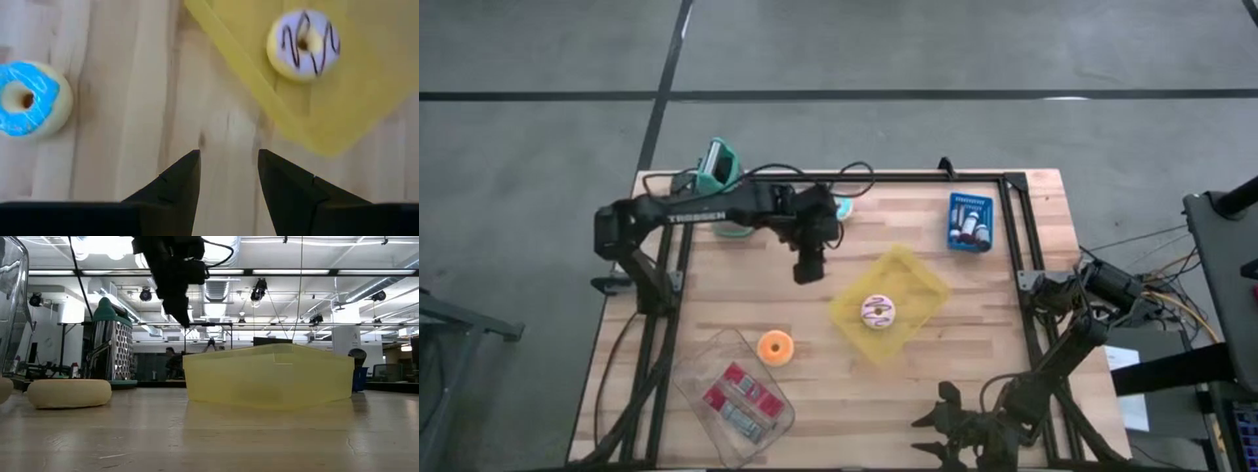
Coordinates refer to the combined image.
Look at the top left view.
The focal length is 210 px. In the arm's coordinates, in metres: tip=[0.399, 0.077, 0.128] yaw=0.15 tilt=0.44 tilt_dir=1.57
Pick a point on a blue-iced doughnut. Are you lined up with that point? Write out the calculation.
Blue-iced doughnut: pixel (27, 99)
Where the gripper would land: (212, 146)
Offset right in the picture: about -0.195 m
Offset up in the picture: about 0.052 m
Picture right, in the arm's axes = (cos(yaw), sin(yaw)) = (cos(0.15), sin(0.15)) = (0.989, 0.149)
Picture up, in the arm's axes = (-sin(yaw), cos(yaw)) = (-0.149, 0.989)
Move = offset right * picture right + offset up * picture up = -0.195 * (0.989, 0.149) + 0.052 * (-0.149, 0.989) = (-0.201, 0.022) m
Target = tip + move = (0.399, 0.077) + (-0.201, 0.022) = (0.198, 0.099) m
Distance to move = sqrt((-0.201)^2 + 0.022^2) = 0.202 m
Lined up (within 0.02 m)? 0.202 >= 0.02, so no
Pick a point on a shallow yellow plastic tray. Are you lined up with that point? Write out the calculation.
Shallow yellow plastic tray: pixel (373, 85)
Where the gripper would land: (212, 146)
Offset right in the picture: about 0.208 m
Offset up in the picture: about 0.077 m
Picture right, in the arm's axes = (cos(yaw), sin(yaw)) = (cos(0.15), sin(0.15)) = (0.989, 0.149)
Picture up, in the arm's axes = (-sin(yaw), cos(yaw)) = (-0.149, 0.989)
Move = offset right * picture right + offset up * picture up = 0.208 * (0.989, 0.149) + 0.077 * (-0.149, 0.989) = (0.194, 0.107) m
Target = tip + move = (0.399, 0.077) + (0.194, 0.107) = (0.593, 0.184) m
Distance to move = sqrt(0.194^2 + 0.107^2) = 0.222 m
Lined up (within 0.02 m)? 0.222 >= 0.02, so no
